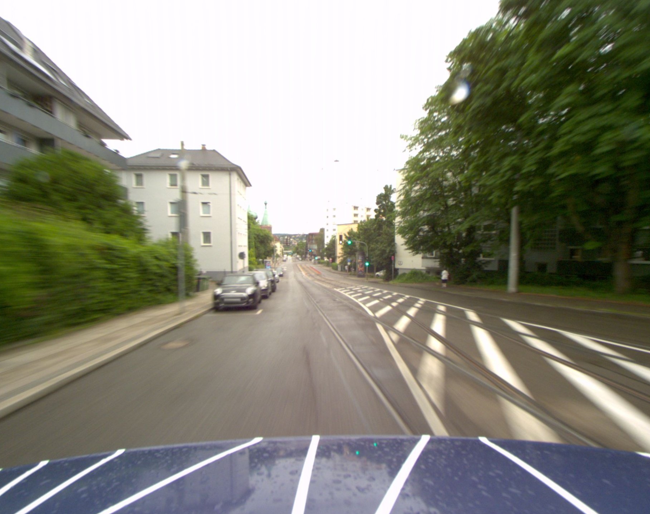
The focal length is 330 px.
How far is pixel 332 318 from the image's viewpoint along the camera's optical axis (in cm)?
1094

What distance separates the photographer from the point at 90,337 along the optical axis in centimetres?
750

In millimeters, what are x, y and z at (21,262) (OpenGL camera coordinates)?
(-5889, -121, -6157)

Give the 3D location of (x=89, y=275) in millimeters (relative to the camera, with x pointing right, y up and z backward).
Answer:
(-6238, -491, -8430)

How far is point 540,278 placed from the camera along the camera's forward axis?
2383 cm

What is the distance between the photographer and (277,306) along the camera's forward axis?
1438 cm

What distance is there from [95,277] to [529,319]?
1318 centimetres

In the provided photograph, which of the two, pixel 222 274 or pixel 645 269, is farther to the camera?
pixel 222 274

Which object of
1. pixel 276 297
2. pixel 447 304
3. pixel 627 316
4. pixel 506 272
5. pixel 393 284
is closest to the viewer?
pixel 627 316

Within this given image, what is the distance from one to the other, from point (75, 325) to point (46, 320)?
1.41 meters

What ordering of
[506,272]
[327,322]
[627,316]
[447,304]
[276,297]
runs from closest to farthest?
[327,322] → [627,316] → [447,304] → [276,297] → [506,272]

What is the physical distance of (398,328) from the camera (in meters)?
8.99

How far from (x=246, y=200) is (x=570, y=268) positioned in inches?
1437

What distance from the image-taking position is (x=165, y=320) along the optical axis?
10.00 metres

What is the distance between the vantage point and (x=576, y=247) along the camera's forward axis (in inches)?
1152

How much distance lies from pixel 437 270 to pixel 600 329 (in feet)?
97.7

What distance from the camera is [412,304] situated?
50.2ft

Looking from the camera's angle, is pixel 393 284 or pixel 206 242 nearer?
pixel 393 284

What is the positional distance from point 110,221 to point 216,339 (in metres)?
10.4

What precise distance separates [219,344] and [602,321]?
40.2ft

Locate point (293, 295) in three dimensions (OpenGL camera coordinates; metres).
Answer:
(-2.02, -2.44, -20.33)

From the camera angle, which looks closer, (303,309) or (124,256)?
(124,256)

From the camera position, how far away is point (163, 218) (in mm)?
35951
